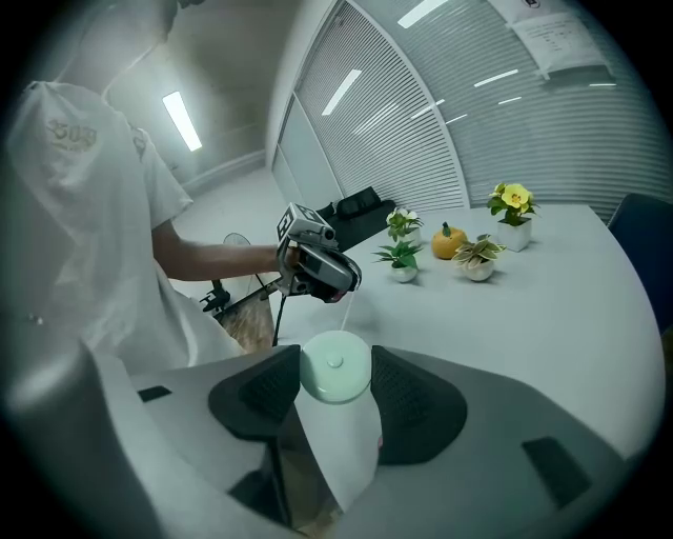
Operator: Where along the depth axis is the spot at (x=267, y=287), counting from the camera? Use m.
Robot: 3.366
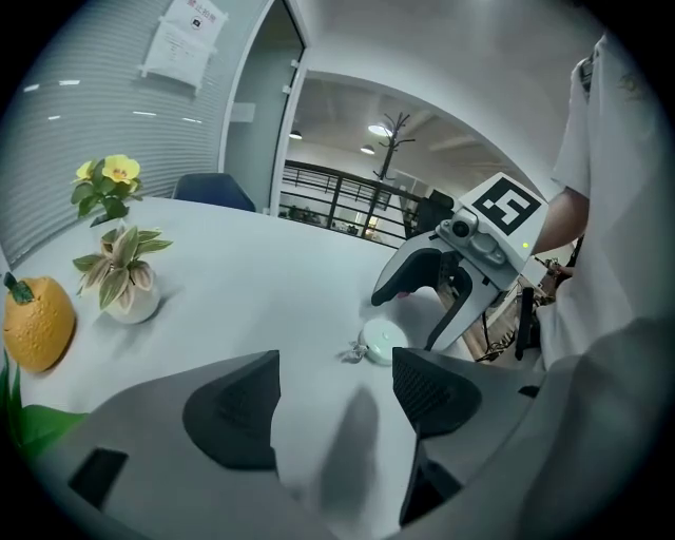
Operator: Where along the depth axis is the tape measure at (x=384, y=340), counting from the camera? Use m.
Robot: 0.152
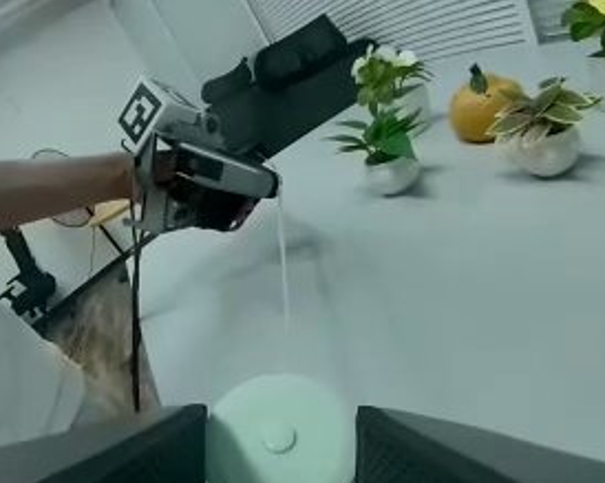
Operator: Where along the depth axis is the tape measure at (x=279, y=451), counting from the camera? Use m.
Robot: 0.095
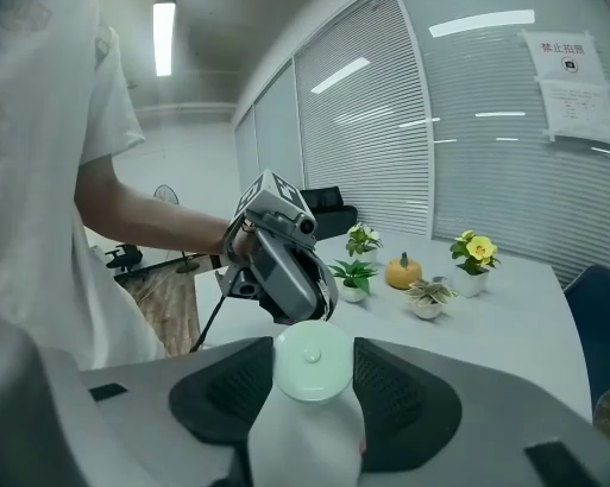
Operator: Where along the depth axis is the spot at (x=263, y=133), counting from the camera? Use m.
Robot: 2.141
